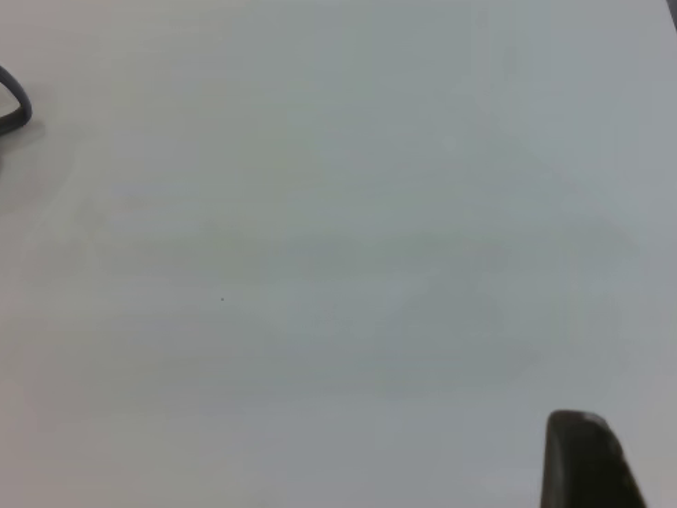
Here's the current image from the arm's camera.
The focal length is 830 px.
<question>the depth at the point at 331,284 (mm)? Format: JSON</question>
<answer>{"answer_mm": 530}</answer>
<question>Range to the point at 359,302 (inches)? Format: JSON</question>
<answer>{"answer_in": 20.6}</answer>
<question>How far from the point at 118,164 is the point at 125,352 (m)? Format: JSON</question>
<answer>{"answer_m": 0.144}</answer>
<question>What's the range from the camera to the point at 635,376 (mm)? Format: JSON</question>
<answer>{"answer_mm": 489}</answer>
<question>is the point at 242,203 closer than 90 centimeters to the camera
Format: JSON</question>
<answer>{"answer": true}</answer>
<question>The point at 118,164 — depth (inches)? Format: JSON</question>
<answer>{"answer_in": 23.1}</answer>
